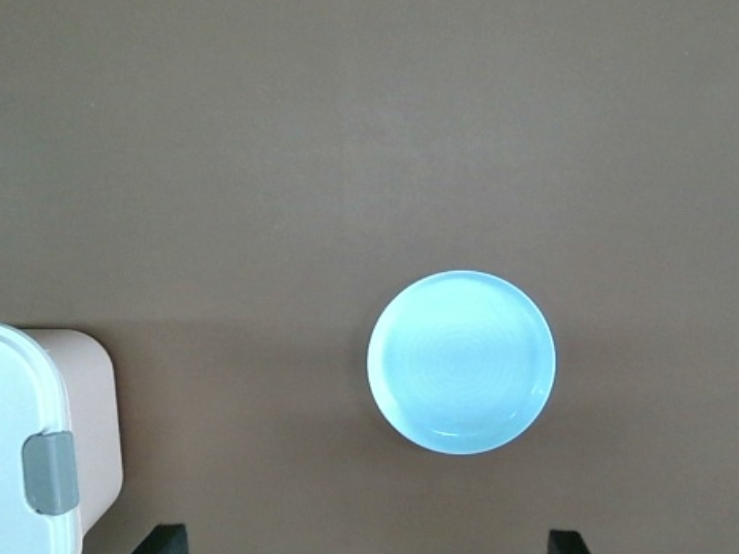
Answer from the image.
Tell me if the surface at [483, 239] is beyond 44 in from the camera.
No.
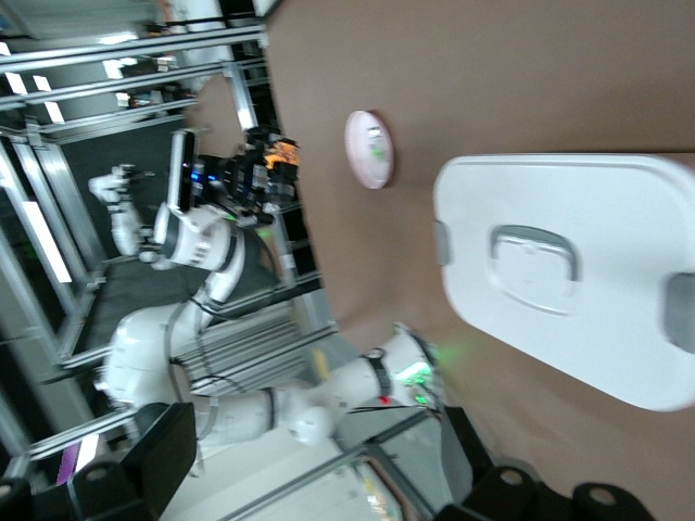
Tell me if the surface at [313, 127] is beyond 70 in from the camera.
No.
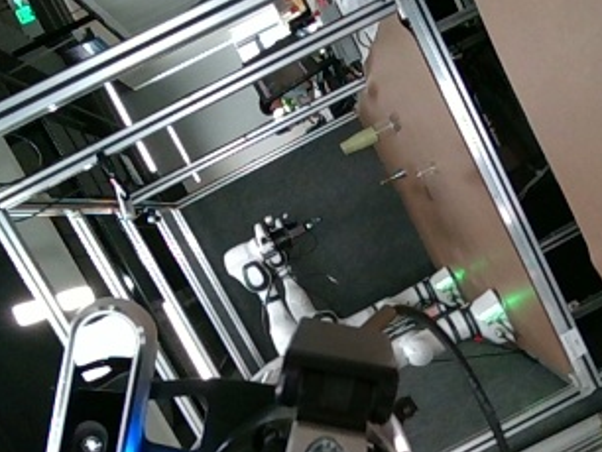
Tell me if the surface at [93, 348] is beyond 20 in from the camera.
No.
